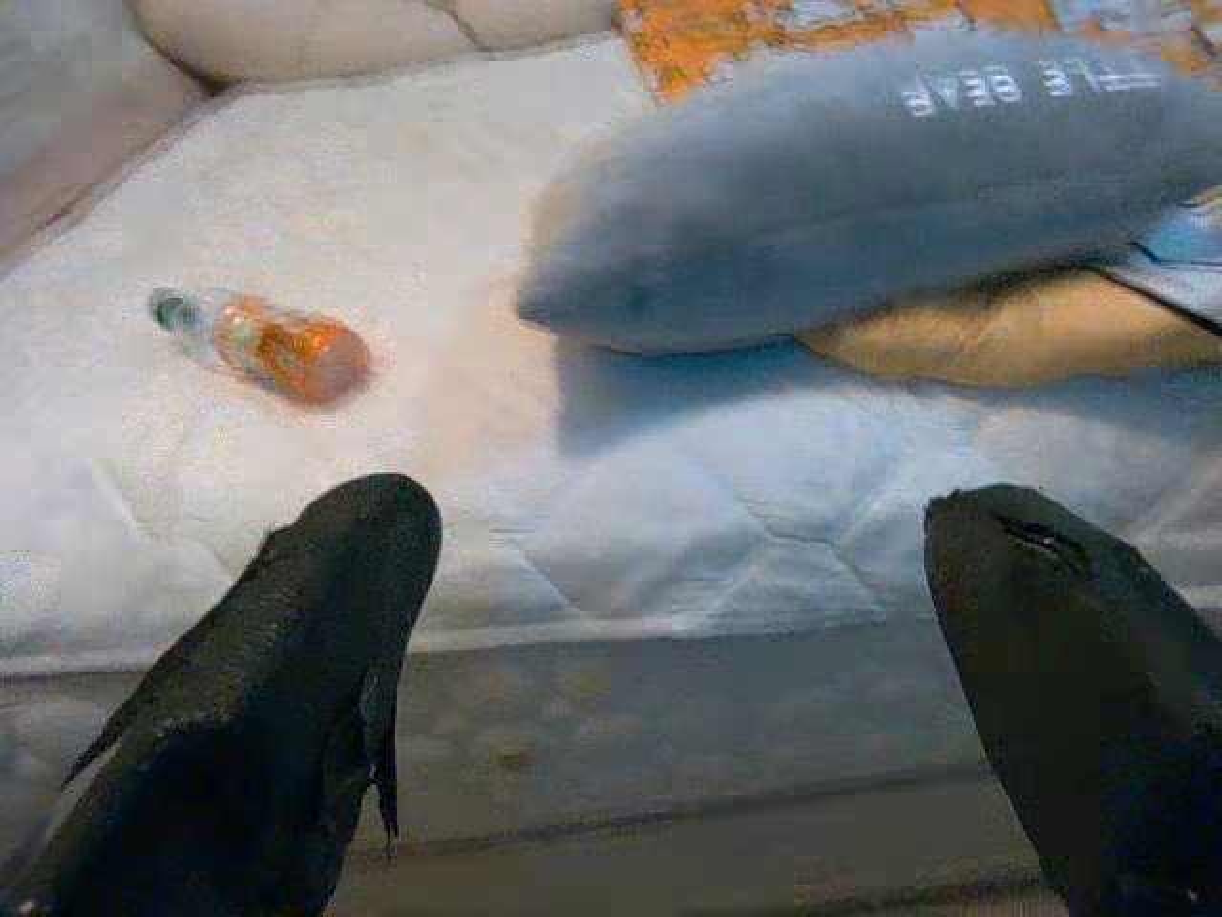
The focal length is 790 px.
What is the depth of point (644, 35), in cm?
116.0
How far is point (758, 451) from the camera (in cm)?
44.9
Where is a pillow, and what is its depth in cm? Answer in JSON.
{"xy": [1054, 325], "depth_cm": 42.2}
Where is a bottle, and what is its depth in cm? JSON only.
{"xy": [302, 354], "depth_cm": 49.6}
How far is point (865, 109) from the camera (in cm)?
39.3
